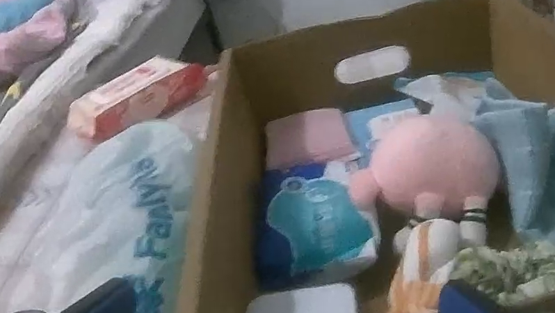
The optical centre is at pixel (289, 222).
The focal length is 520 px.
<question>Can you work out the 3D position of the pink plush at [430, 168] relative to the camera? Please use x right, y down, z forward and give the numbers in centimetres.</question>
<answer>(10.2, -0.1, 37.0)</answer>
